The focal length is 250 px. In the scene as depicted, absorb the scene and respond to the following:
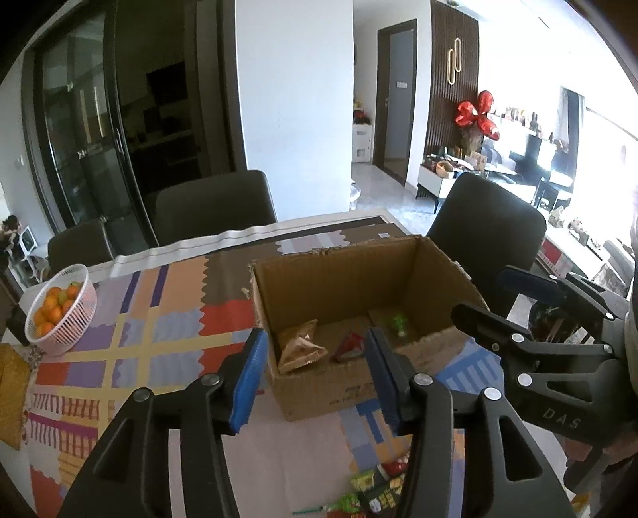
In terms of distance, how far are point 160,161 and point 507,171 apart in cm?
477.1

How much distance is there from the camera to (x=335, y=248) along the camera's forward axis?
0.295 metres

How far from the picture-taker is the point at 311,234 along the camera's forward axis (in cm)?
60.0

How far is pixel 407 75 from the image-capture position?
2.295m

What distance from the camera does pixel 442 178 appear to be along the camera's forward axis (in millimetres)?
1970

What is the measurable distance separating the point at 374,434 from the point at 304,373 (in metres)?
0.174

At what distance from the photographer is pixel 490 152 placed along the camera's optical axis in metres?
2.575

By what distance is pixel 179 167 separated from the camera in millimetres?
2633

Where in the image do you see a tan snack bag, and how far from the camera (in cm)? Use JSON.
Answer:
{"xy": [299, 346], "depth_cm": 30.7}

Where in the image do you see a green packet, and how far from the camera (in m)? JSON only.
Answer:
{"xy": [396, 323], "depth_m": 0.370}

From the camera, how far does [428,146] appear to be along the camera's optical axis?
2118mm

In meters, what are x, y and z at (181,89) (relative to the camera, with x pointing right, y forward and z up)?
(-1.745, 2.168, 2.354)

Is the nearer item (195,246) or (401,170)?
(195,246)

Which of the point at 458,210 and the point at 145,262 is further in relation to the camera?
the point at 458,210

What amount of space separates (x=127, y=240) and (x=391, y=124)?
3.466m

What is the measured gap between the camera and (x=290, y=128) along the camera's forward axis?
113.8 centimetres

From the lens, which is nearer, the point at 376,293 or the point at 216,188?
the point at 376,293

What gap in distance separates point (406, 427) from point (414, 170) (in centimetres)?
286.1

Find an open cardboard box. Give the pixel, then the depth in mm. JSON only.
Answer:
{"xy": [319, 274], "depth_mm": 309}

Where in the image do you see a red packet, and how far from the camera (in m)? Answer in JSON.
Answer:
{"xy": [349, 346], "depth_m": 0.344}

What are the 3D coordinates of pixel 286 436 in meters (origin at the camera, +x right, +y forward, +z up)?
(-0.037, 0.258, -0.211)
